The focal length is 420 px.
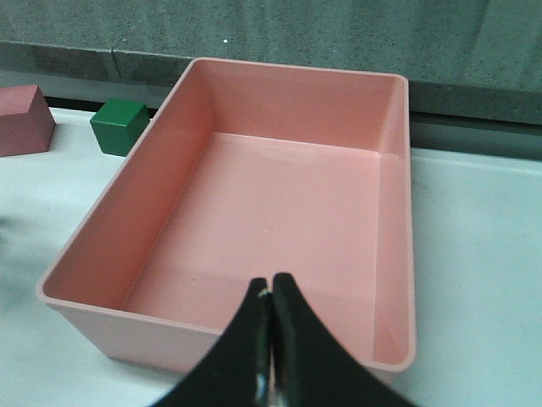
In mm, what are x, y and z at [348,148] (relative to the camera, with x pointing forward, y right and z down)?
(520, 100, -56)

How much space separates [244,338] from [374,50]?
49.2 cm

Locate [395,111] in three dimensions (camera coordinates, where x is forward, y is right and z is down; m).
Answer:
(0.457, 0.138, -0.090)

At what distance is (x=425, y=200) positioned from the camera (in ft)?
1.520

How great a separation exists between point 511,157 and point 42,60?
0.598 metres

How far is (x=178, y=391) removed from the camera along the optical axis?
0.212 ft

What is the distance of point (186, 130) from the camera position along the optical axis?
465mm

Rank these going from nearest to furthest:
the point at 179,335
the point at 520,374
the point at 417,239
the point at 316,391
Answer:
the point at 316,391, the point at 179,335, the point at 520,374, the point at 417,239

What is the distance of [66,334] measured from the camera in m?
0.354

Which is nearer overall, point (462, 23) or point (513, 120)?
point (513, 120)

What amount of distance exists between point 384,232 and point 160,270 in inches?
8.43

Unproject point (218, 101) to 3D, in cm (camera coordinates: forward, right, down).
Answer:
(50.9, -6.0, -11.2)

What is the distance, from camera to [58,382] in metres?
0.327

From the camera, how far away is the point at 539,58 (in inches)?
19.38

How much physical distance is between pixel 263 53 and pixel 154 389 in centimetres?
37.5

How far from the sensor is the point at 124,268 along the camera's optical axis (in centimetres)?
36.6

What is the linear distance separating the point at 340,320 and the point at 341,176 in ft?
0.592

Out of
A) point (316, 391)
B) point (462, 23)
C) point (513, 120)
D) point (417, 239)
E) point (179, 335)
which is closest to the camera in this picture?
point (316, 391)

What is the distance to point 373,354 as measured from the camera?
0.336 meters

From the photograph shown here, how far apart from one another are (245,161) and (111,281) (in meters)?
0.217

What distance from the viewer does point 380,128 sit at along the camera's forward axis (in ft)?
1.616

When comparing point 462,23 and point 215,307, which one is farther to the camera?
point 462,23
